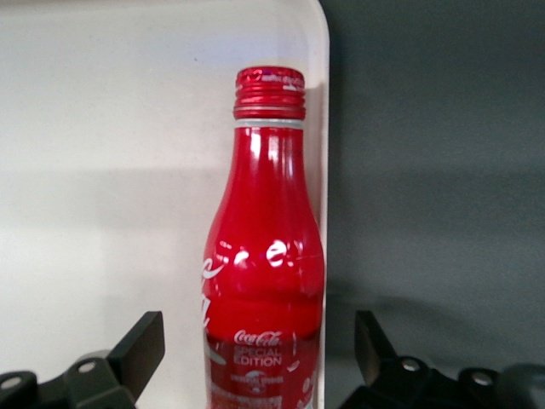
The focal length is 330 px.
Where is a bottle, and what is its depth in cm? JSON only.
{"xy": [264, 253], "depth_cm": 12.8}
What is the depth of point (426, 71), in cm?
15.2
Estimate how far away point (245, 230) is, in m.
0.130
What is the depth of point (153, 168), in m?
0.176
